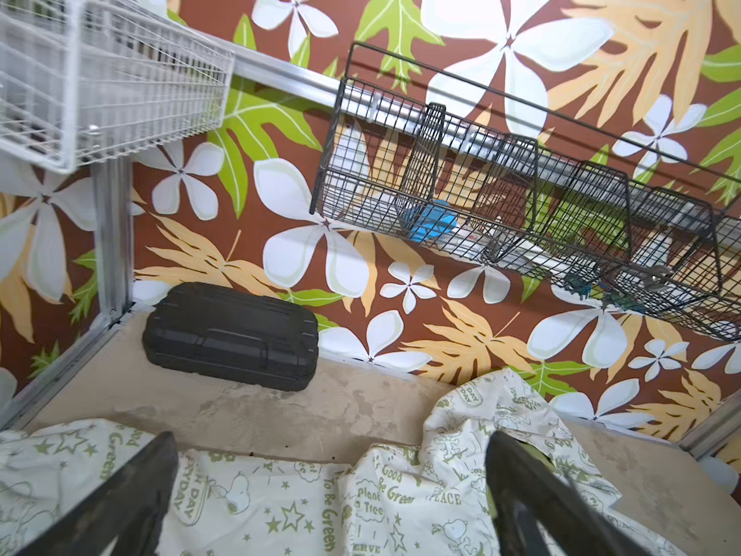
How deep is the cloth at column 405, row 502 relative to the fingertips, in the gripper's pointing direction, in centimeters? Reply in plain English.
The gripper's remaining advance to be level with the cloth at column 405, row 502 is 16 cm.
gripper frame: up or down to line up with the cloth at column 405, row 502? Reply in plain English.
For pointing at the cloth at column 405, row 502, the required vertical shift in the end effector's frame is down.
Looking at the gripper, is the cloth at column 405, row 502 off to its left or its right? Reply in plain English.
The lateral correction needed for the cloth at column 405, row 502 is to the right.
